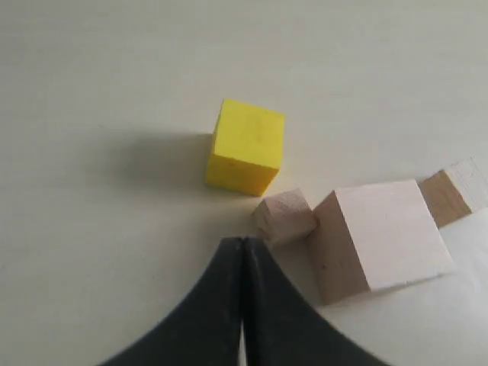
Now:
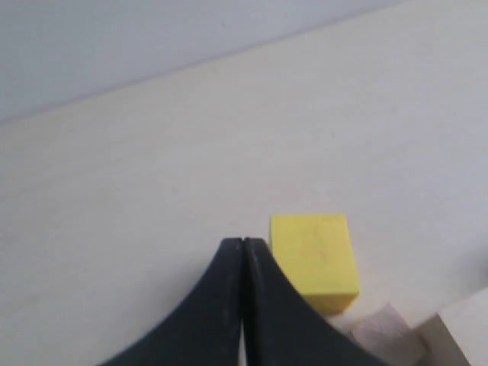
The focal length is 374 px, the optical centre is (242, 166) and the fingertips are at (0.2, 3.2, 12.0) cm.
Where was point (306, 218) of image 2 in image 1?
[252, 109]
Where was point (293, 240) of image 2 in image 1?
[237, 121]
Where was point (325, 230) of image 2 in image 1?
[265, 121]
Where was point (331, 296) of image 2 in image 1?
[255, 169]
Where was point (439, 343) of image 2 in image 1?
[329, 218]
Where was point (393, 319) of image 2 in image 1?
[299, 199]
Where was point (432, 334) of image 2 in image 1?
[325, 210]
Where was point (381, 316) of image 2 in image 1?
[290, 195]
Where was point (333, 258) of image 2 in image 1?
[265, 141]
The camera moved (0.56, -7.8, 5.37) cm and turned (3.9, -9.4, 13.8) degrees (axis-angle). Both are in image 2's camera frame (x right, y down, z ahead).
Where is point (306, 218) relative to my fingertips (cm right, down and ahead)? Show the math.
Same point in image 1: (252, 109)
Lens distortion: small
Corrected for the turn = (252, 109) rotated by (-3.9, 9.4, -13.8) degrees = (302, 126)
Disparity in y = 126 - 218 = -92 px
Pixels from centre = 126 - 166 = -40 px
Depth = (focal length × move down - pixels from centre × move ahead) / disparity = (374 × (-7.8) - (-40) × 5.37) / (-92) = (-2917.2 - (-214.8)) / (-92) = -2702.4 / (-92) = 29.4 cm
Right of the camera = (x - centre x) × depth / focal length = (306 - 242) × 29.4 / 374 = 5.0 cm
Down from the camera = (y - centre y) × depth / focal length = (218 - 166) × 29.4 / 374 = 4.1 cm
Offset = (right, down, depth) - fingertips = (5.0, 4.1, 29.4) - (0.2, 3.2, 12.0) = (4.8, 0.9, 17.4) cm
Between the fingers? no
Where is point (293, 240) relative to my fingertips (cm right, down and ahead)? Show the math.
Same point in image 1: (237, 121)
Lens distortion: small
Corrected for the turn = (237, 121) rotated by (-3.9, 9.4, -13.8) degrees = (290, 141)
Disparity in y = 141 - 240 = -99 px
Pixels from centre = 141 - 166 = -25 px
Depth = (focal length × move down - pixels from centre × move ahead) / disparity = (374 × (-7.8) - (-25) × 5.37) / (-99) = (-2917.2 - (-134.25)) / (-99) = -2782.95 / (-99) = 28.1 cm
Right of the camera = (x - centre x) × depth / focal length = (293 - 242) × 28.1 / 374 = 3.8 cm
Down from the camera = (y - centre y) × depth / focal length = (240 - 166) × 28.1 / 374 = 5.6 cm
Offset = (right, down, depth) - fingertips = (3.8, 5.6, 28.1) - (0.2, 3.2, 12.0) = (3.6, 2.4, 16.1) cm
Between the fingers? no
